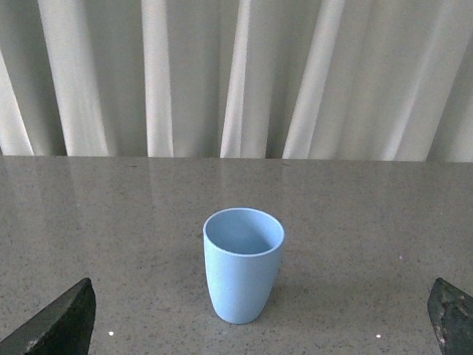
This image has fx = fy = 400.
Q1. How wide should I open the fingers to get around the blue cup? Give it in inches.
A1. ~2.8 in.

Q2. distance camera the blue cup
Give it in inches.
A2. ~14.0 in.

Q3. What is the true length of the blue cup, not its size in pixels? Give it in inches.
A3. ~4.6 in.

